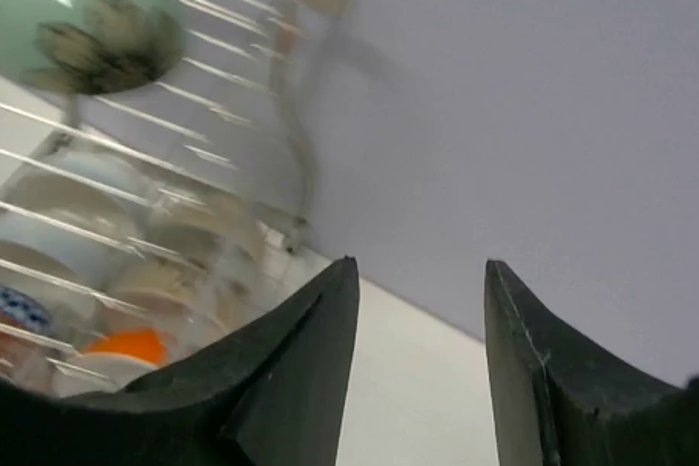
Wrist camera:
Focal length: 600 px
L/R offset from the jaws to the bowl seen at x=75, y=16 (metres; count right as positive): -0.200
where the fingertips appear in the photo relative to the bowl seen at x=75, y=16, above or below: below
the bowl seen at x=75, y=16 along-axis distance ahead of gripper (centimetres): 20.8
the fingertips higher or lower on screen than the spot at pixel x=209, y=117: lower
